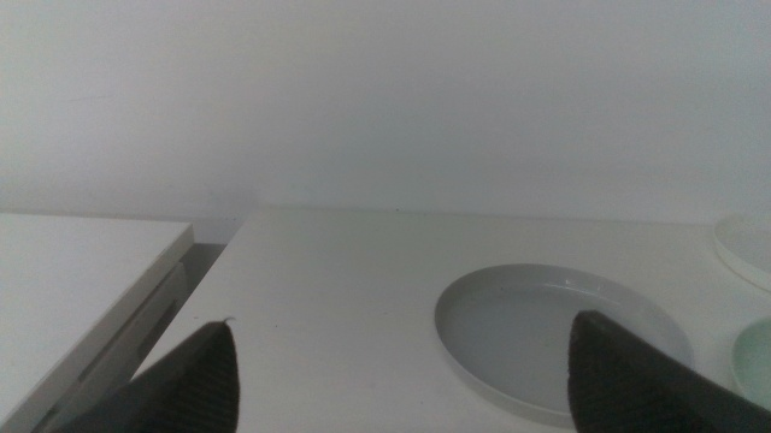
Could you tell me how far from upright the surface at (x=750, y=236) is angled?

88°.

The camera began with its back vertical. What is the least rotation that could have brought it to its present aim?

25°.

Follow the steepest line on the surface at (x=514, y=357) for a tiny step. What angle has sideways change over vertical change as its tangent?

89°.

